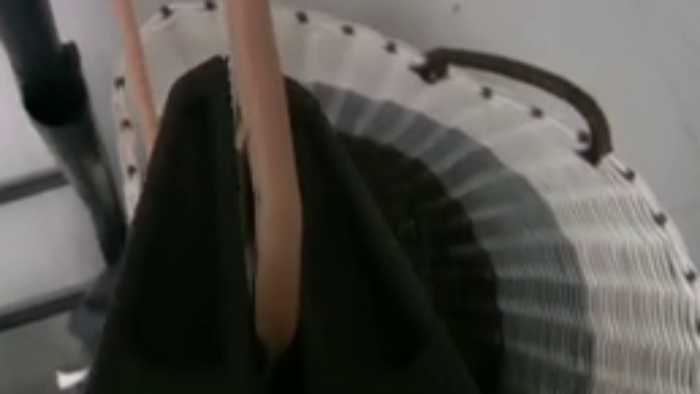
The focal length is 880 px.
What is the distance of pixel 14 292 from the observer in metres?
0.99

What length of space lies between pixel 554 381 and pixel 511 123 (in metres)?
0.28

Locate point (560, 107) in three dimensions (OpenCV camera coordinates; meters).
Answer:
(0.176, -0.080, 0.814)

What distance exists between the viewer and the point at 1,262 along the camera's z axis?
991 mm

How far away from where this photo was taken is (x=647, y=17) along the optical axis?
4.013ft

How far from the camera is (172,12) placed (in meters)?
0.63

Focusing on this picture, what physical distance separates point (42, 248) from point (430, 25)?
1.861 ft

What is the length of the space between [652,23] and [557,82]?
0.69 m

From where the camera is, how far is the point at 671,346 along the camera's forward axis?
28.14 inches

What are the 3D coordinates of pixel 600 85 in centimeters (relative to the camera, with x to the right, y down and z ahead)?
(30.9, -14.6, 120.0)

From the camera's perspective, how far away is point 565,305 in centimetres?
84.3

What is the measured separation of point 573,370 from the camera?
0.84 meters

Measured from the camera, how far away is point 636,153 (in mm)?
1199

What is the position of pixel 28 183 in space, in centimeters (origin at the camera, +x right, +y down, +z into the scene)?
(-38.2, -1.4, 99.1)

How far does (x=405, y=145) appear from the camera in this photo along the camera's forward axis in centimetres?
90.2

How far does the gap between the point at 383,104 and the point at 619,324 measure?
10.18 inches
